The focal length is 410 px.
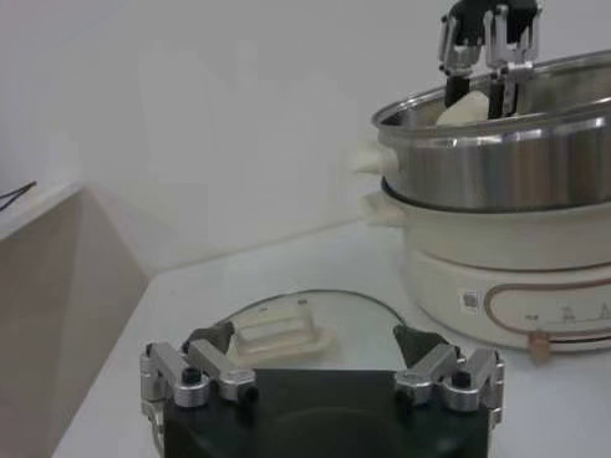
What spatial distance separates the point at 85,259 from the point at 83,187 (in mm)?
142

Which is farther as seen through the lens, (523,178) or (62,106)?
(62,106)

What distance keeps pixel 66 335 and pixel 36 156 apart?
366mm

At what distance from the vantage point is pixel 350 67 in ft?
2.183

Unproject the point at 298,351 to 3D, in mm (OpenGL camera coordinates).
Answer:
(-8, -127, -424)

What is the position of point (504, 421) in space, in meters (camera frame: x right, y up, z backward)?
(0.158, -0.152, -0.324)

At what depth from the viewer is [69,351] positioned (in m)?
0.833

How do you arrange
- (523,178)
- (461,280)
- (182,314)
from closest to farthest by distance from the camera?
(523,178), (461,280), (182,314)

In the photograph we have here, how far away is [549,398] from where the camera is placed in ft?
1.093

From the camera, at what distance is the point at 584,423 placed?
30.7 cm

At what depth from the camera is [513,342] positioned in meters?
0.374

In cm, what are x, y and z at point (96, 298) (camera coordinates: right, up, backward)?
(-41.1, -13.6, -79.2)

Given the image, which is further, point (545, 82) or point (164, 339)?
point (164, 339)

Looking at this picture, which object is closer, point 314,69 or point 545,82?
point 545,82

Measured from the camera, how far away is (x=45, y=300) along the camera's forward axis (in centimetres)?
78.7

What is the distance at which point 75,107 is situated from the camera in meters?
0.664

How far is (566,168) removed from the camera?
0.956 ft

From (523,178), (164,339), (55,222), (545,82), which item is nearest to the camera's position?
(523,178)

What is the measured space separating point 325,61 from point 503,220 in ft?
1.452

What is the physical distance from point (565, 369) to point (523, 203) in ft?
0.519

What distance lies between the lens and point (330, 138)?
0.707 m

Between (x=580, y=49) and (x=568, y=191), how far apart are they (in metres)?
0.538

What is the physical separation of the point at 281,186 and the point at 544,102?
41.4 centimetres
